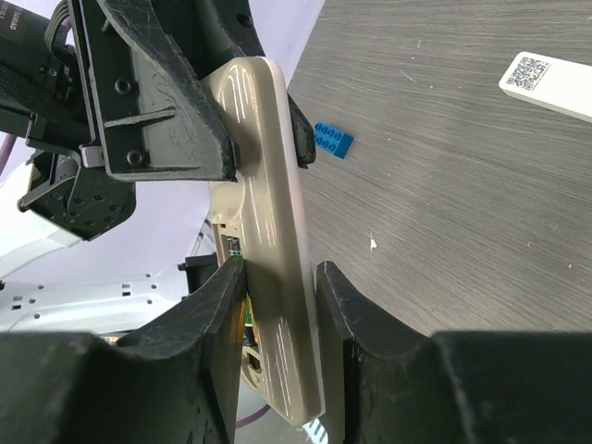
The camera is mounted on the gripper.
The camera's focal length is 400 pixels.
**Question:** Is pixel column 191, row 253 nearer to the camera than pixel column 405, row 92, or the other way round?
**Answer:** pixel column 405, row 92

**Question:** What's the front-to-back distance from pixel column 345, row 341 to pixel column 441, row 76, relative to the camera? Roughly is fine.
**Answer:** about 0.37 metres

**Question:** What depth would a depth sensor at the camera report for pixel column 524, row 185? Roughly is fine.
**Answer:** about 0.35 metres

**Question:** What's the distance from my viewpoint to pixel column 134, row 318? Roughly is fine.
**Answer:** about 0.43 metres

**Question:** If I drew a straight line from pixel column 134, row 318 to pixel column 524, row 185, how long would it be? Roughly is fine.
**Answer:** about 0.41 metres

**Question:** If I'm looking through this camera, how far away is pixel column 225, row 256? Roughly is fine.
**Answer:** about 0.15 metres

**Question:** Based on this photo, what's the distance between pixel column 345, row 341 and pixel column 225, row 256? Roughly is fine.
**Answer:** about 0.09 metres

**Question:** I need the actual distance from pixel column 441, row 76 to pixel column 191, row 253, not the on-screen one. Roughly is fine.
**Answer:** about 0.57 metres

